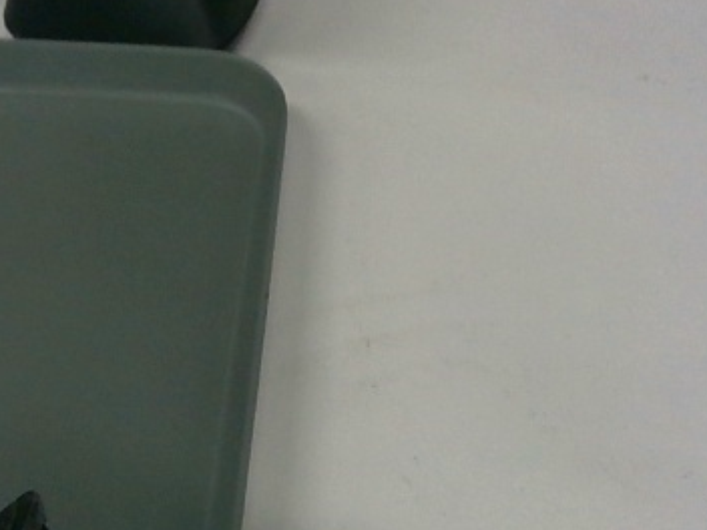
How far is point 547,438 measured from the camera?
0.729ft

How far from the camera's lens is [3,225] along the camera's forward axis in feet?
0.845

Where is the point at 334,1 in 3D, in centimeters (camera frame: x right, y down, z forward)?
(-0.9, -11.3, 35.5)

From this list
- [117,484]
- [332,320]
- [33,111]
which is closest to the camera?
[117,484]

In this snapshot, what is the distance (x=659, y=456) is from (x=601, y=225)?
0.087 meters

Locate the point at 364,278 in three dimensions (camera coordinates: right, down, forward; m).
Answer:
(0.003, 0.004, 0.257)

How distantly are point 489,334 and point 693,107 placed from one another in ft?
0.469

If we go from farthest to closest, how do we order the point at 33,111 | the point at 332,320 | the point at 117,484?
1. the point at 33,111
2. the point at 332,320
3. the point at 117,484

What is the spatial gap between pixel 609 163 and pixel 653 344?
80mm

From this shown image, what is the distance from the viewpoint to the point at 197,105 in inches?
11.59

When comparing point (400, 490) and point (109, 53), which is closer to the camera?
point (400, 490)

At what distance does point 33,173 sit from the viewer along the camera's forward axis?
27.3cm

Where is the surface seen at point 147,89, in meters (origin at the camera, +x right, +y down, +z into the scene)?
(-0.076, -0.065, 0.297)

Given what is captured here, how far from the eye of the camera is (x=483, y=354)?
0.240 metres

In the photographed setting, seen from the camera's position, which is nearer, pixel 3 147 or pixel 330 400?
pixel 330 400

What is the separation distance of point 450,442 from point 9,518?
15.0 centimetres

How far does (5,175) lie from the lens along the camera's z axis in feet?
0.892

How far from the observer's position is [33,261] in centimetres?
24.9

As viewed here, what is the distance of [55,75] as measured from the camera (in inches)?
11.66

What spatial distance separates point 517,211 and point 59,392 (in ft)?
0.526

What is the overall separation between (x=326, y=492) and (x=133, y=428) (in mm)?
55

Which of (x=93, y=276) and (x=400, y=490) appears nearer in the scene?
(x=400, y=490)

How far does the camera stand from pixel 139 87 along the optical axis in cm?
29.7
